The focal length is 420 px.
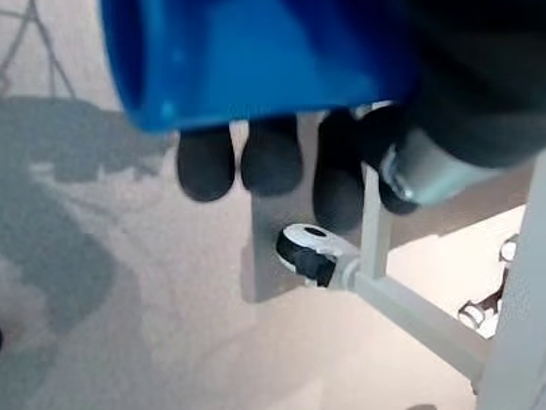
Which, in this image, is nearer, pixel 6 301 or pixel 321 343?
pixel 6 301

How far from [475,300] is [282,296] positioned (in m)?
0.709

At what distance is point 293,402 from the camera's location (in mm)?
910

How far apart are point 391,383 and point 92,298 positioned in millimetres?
816

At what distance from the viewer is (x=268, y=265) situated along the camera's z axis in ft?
2.463

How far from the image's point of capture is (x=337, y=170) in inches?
4.78

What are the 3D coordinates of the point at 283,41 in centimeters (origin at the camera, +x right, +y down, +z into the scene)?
(0.2, -2.7, 7.2)

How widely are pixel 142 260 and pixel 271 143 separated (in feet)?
1.824

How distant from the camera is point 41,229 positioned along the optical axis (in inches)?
21.83

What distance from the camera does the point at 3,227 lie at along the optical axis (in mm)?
534

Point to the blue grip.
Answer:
(239, 24)

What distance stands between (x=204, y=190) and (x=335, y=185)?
0.119 ft

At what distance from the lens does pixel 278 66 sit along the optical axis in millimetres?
74

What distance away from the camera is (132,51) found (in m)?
0.079

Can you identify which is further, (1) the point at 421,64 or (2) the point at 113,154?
(2) the point at 113,154

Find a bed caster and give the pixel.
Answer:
(310, 252)

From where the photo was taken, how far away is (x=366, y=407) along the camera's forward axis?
3.462ft

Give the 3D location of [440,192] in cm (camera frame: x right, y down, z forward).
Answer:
(3.9, -0.3, 9.6)

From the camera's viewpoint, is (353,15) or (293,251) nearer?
(353,15)
